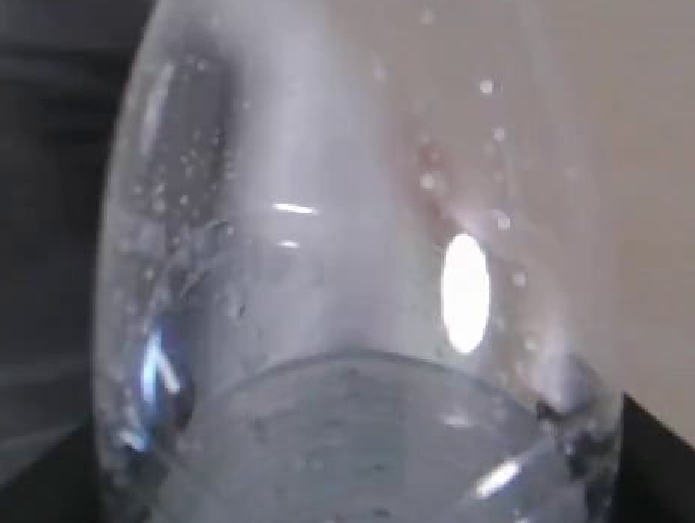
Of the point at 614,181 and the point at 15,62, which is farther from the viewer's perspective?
the point at 614,181

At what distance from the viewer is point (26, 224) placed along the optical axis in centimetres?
35.9

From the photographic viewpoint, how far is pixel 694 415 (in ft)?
1.192

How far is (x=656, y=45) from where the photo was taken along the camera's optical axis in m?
0.380

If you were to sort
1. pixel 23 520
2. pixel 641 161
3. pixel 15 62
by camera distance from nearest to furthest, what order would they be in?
pixel 23 520
pixel 15 62
pixel 641 161

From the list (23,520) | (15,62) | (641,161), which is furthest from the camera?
(641,161)

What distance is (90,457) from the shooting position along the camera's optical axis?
90 millimetres

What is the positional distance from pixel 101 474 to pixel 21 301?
29.0 centimetres

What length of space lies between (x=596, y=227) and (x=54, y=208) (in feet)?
0.909

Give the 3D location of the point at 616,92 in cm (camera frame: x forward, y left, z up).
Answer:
(38.7, -14.3, 9.0)

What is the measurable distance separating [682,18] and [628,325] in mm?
162

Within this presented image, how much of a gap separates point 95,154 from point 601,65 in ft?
0.893

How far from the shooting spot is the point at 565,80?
0.398 metres

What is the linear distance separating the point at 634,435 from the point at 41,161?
1.102ft

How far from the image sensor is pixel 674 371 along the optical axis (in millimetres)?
368

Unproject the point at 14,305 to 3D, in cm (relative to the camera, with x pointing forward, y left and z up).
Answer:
(34.8, 15.2, -2.0)

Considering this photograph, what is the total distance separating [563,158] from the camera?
396mm

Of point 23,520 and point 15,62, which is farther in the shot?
point 15,62

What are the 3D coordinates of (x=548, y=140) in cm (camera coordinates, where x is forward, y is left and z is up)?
(40.0, -11.0, 6.6)

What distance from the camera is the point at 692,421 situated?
36.4 centimetres

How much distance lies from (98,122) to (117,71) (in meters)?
0.034

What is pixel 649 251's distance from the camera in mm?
377
